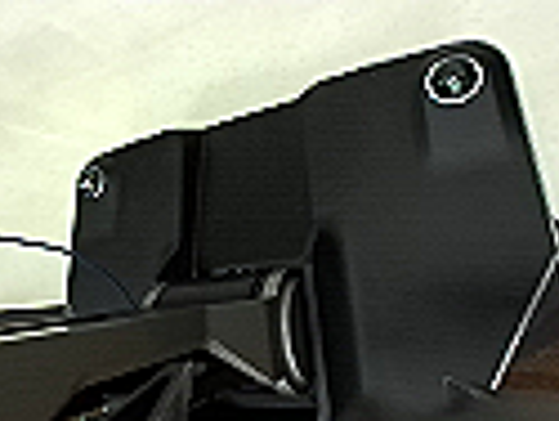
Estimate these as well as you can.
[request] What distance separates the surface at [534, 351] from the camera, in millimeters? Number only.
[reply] 379
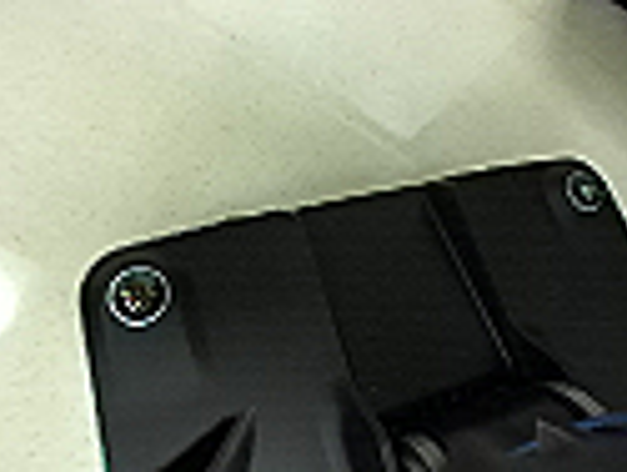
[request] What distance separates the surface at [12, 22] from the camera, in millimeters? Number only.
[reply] 751
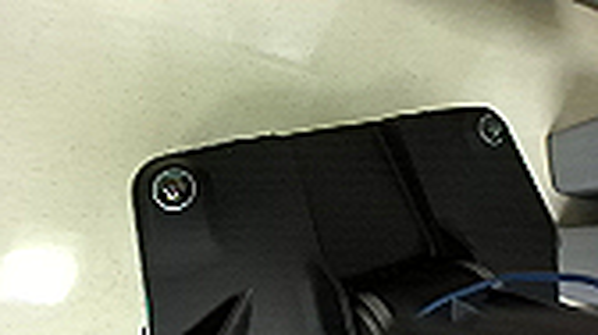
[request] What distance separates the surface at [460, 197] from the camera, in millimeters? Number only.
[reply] 522
